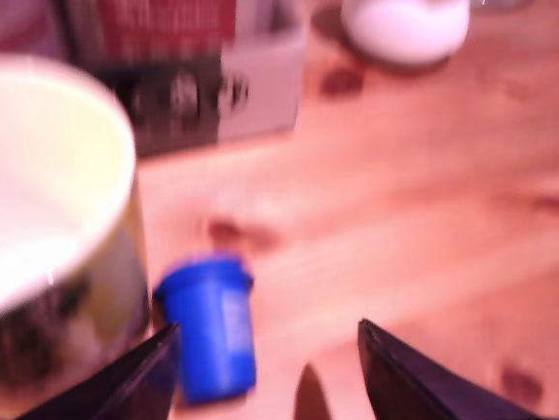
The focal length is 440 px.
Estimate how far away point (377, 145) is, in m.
0.242
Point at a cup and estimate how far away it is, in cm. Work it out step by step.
Pixel: (203, 297)
Endpoints: (195, 261), (235, 396)
Size in the image = sqrt((235 - 195)^2 + (396 - 261)^2) = 141 px
True size ≈ 4.3 cm
Depth = focal length * true size / size in the image = 440 * 4.3 / 141 = 13.4 cm
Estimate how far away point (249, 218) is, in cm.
20.4
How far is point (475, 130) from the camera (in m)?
0.257
